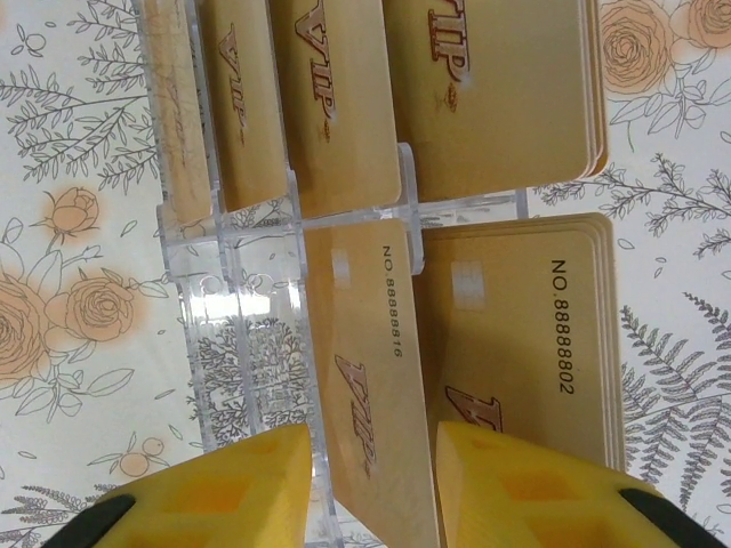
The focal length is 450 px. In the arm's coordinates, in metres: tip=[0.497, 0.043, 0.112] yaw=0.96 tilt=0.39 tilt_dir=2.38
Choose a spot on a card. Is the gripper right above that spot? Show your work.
Card: pixel (328, 40)
Where the gripper would land: (369, 415)
Error right in the image ≈ -0.008 m
Error up in the image ≈ 0.090 m
Image right, in the arm's axes = (cos(yaw), sin(yaw)) = (cos(0.96), sin(0.96)) = (0.574, 0.819)
Image up, in the arm's axes = (-sin(yaw), cos(yaw)) = (-0.819, 0.574)
Move = error right × image right + error up × image up = -0.008 × (0.574, 0.819) + 0.090 × (-0.819, 0.574) = (-0.078, 0.045) m
New position = tip + move = (0.497, 0.043) + (-0.078, 0.045) = (0.419, 0.088) m
Length of the move = √((-0.078)² + 0.045²) = 0.090 m
Lined up (within 0.02 m)? 0.090 ≥ 0.02, so no
